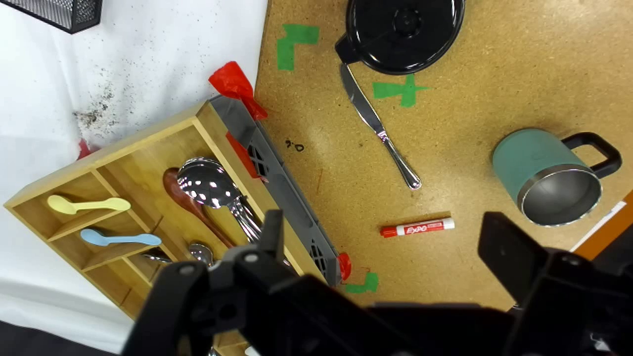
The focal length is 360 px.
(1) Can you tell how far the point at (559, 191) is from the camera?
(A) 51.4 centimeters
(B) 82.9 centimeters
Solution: A
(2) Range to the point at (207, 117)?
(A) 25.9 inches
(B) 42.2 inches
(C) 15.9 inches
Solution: C
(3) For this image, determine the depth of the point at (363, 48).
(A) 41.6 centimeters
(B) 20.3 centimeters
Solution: A
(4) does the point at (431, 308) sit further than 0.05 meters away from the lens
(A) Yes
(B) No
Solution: A
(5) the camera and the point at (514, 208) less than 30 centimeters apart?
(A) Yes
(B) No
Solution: B
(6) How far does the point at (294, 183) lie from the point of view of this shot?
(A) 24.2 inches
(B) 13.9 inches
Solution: A
